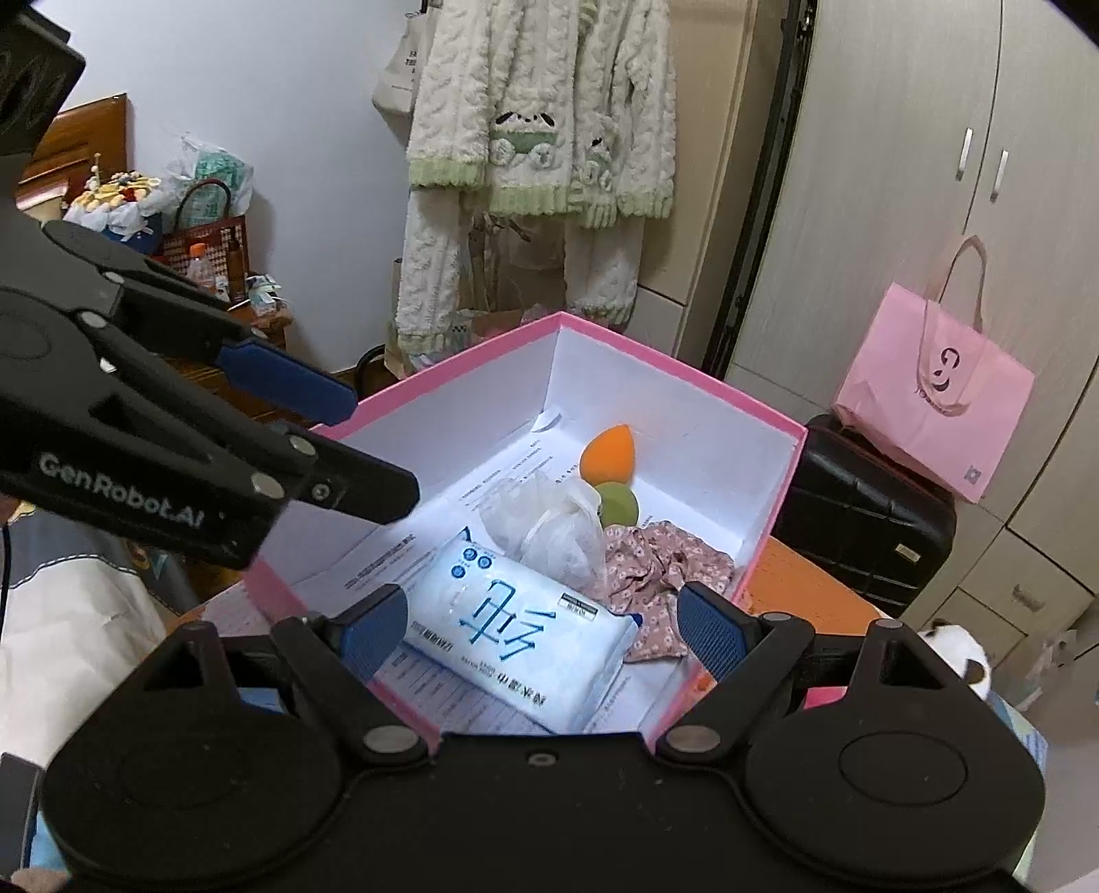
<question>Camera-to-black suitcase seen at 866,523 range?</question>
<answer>0.723 metres.</answer>
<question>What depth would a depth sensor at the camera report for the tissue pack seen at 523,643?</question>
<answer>0.262 metres from the camera.</answer>
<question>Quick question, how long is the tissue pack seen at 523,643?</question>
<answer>Around 0.123 metres, longest side.</answer>
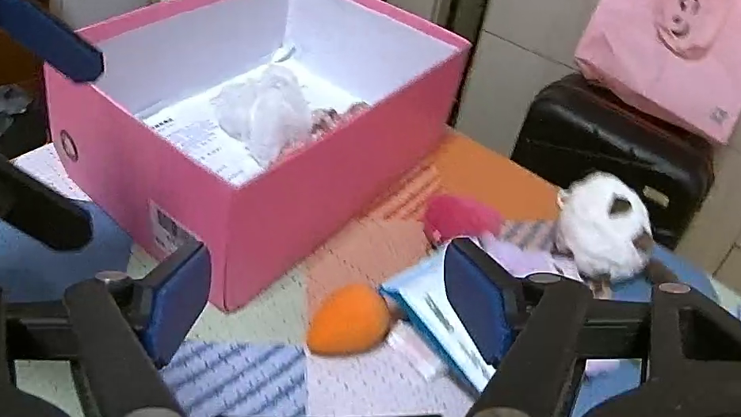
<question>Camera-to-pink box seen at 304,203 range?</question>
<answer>0.370 metres.</answer>
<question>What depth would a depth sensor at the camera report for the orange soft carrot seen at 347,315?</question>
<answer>0.340 metres from the camera.</answer>
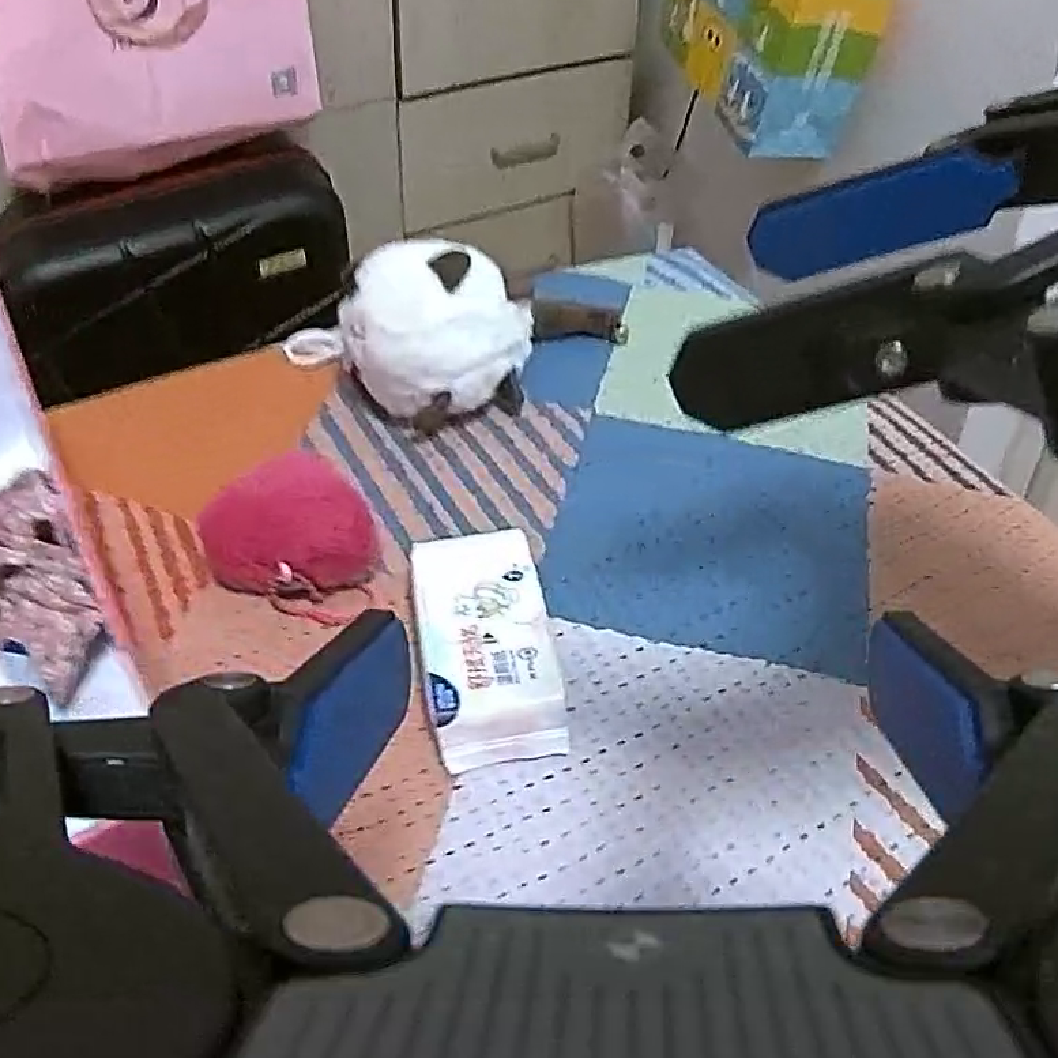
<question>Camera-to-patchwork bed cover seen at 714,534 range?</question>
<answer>0.395 metres.</answer>
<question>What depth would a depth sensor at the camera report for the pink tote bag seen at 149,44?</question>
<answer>0.833 metres from the camera.</answer>
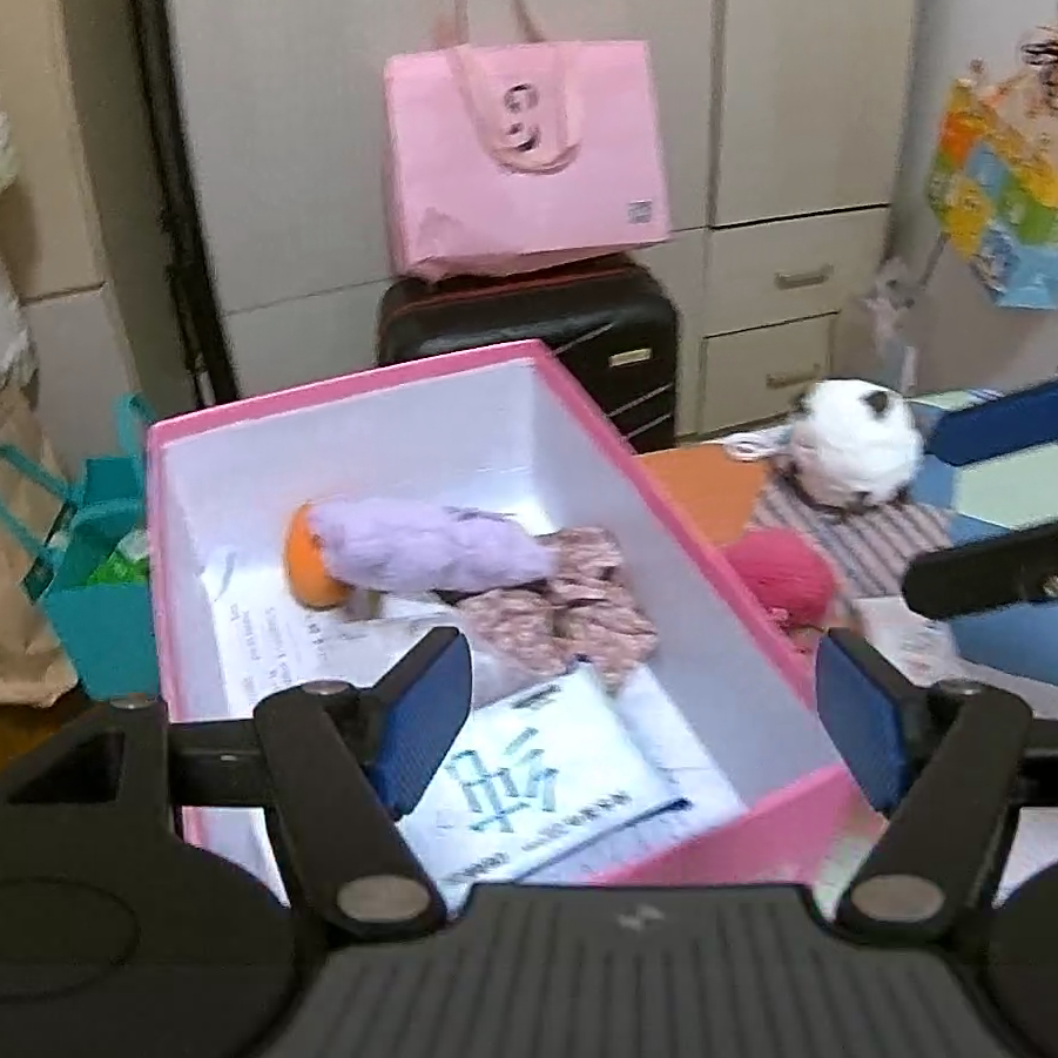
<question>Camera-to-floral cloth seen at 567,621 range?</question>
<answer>0.399 metres.</answer>
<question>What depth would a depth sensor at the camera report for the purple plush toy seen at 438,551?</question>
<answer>0.355 metres from the camera.</answer>
